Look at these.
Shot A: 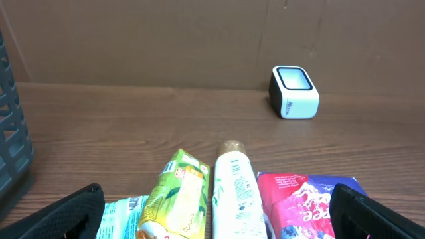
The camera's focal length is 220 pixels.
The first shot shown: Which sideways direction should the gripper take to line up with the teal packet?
left
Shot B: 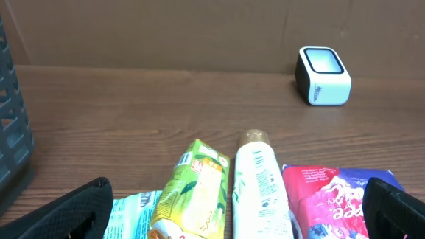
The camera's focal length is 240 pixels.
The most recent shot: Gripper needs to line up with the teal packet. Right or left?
left
